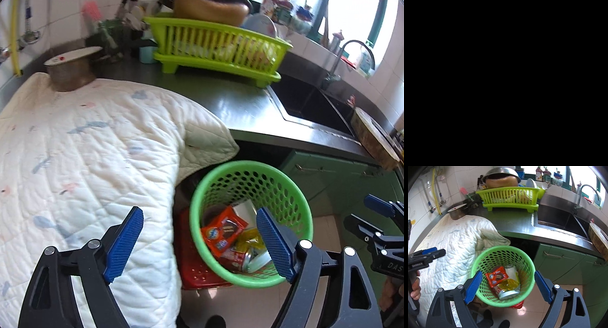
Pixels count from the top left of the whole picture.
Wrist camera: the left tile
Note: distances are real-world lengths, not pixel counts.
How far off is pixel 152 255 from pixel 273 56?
54.5 cm

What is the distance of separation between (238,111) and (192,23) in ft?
0.842

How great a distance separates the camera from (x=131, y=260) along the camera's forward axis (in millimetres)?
168

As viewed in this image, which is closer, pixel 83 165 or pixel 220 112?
pixel 83 165

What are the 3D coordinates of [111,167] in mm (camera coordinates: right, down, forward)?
(-135, 6, 233)

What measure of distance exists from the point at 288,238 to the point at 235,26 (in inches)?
20.07

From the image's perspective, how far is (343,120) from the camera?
53.8cm

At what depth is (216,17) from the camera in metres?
0.317

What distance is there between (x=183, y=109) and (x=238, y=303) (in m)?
0.993

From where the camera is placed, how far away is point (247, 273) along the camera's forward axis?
334 millimetres

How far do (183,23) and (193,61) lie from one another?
0.386 feet

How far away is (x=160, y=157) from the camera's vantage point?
0.859 ft

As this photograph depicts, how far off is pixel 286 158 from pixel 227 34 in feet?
1.265

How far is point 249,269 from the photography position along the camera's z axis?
1.083ft

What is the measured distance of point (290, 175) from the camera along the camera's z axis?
0.505 metres

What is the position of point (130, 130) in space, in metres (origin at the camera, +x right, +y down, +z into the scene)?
(-0.127, -0.060, 0.284)

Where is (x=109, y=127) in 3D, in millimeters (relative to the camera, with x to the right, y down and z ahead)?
(-173, -68, 283)

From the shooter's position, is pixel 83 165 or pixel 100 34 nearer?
pixel 83 165

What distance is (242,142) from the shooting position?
0.408m

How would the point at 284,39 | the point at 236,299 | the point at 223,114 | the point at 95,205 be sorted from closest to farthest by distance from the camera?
the point at 95,205, the point at 223,114, the point at 284,39, the point at 236,299

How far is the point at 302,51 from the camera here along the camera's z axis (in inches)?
23.80

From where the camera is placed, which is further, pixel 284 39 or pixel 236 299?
pixel 236 299

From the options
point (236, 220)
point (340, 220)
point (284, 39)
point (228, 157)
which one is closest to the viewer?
point (236, 220)
